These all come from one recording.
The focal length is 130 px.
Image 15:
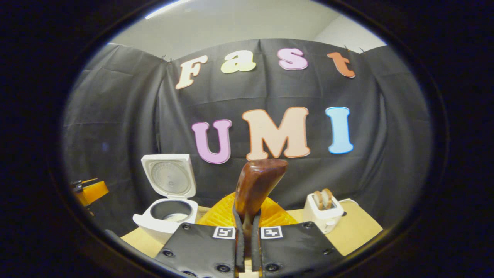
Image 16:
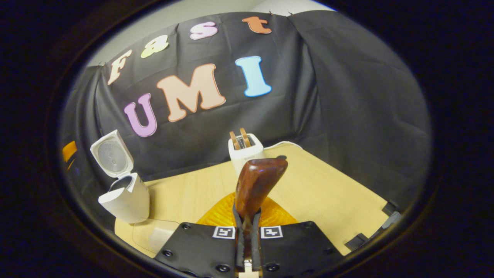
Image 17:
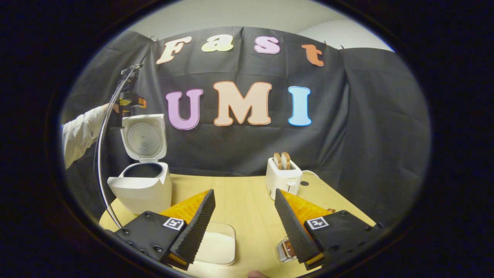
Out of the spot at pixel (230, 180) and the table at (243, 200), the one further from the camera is the spot at pixel (230, 180).
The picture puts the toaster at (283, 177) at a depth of 48 centimetres.
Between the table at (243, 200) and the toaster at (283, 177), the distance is 22 centimetres.
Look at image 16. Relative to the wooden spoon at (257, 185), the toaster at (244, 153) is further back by 36 centimetres.
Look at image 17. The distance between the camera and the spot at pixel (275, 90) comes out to 75 centimetres.
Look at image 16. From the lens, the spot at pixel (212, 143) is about 78 centimetres away.
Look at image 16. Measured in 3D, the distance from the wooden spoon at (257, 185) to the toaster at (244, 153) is 36 centimetres.
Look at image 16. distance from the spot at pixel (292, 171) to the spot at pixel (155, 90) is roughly 94 centimetres
